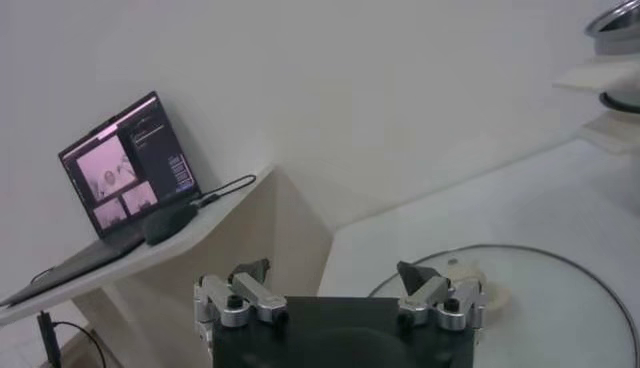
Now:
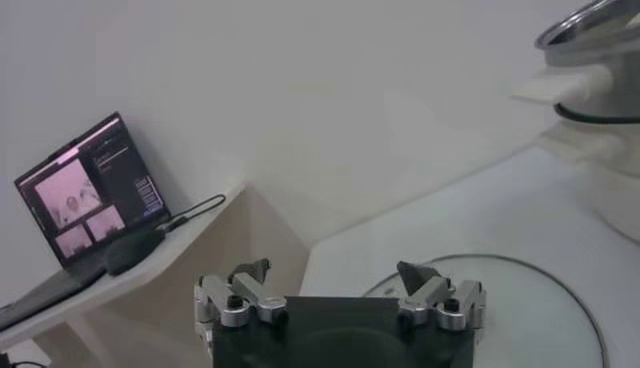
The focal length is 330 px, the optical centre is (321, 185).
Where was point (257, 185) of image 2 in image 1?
[284, 168]
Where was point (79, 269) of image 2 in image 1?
[116, 239]
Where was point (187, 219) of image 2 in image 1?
[219, 196]
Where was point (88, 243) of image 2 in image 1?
[123, 216]
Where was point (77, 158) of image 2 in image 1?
[115, 134]
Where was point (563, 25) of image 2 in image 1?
[616, 12]
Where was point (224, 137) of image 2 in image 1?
[255, 119]
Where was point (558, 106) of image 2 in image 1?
[604, 96]
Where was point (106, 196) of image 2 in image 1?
[141, 172]
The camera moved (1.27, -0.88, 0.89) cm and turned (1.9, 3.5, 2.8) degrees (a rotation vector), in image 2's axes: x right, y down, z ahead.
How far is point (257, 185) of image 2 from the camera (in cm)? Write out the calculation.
In image 1: (284, 168)
Lens distortion: small
With the camera's turn undone = (284, 168) rotated by (-1.9, -3.5, -2.8) degrees = (263, 181)
Shift in x = 263 - 257 = 6 px, too small to triangulate
Depth ≈ 72.1 cm
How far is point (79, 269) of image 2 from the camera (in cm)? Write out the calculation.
In image 1: (116, 239)
Lens distortion: small
With the camera's turn undone = (116, 239) rotated by (-1.9, -3.5, -2.8) degrees = (89, 264)
Shift in x = 89 - 79 = 10 px
Pixels from centre = 89 - 321 = -232 px
Depth = (focal length * move right - pixels from centre * move ahead) / shift = (330 * 1.27 - (-232) * 0.89) / 10 = (419.1 - (-206.48)) / 10 = 625.58 / 10 = 62.6 cm
